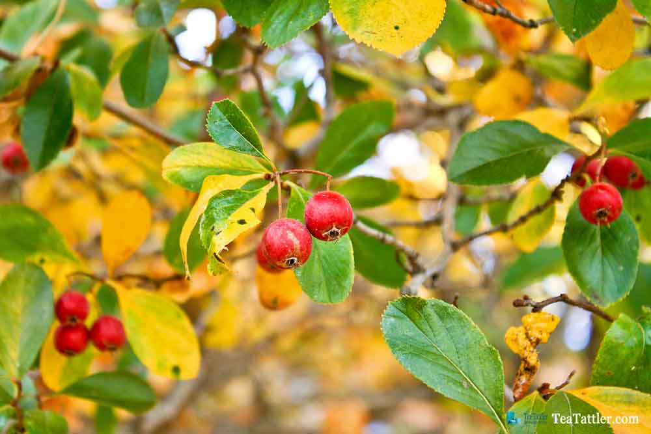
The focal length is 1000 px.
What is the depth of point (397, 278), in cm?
30.9
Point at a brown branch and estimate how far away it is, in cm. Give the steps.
Location: (565, 300)
Endpoints: (513, 300), (613, 319)
Size in the image = sqrt((613 - 513)^2 + (319 - 300)^2) = 102 px
Actual size ≈ 2.7 cm
Distance = focal length * actual size / size in the image = 1000 * 2.7 / 102 = 26.5 cm
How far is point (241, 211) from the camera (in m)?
0.230
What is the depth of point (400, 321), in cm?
24.5
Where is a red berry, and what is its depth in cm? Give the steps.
Location: (328, 216)
Endpoints: (325, 191), (331, 241)
Size in the image = sqrt((331 - 325)^2 + (241 - 191)^2) = 50 px
Actual size ≈ 1.2 cm
Distance = focal length * actual size / size in the image = 1000 * 1.2 / 50 = 24.0 cm
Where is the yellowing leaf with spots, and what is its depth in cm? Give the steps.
Location: (202, 204)
Endpoints: (183, 263), (228, 176)
Size in the image = sqrt((228 - 183)^2 + (263 - 176)^2) = 98 px
Actual size ≈ 2.3 cm
Distance = focal length * actual size / size in the image = 1000 * 2.3 / 98 = 23.5 cm
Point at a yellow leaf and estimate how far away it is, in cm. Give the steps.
Location: (159, 333)
Endpoints: (112, 281), (193, 377)
Size in the image = sqrt((193 - 112)^2 + (377 - 281)^2) = 126 px
Actual size ≈ 3.8 cm
Distance = focal length * actual size / size in the image = 1000 * 3.8 / 126 = 30.2 cm
